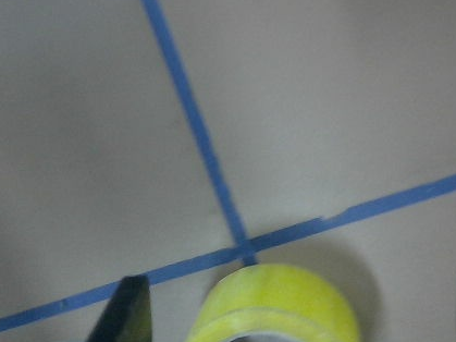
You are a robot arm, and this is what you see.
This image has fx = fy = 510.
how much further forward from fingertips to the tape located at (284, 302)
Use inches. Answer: 4.8 in
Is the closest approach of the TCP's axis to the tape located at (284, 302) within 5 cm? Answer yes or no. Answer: no
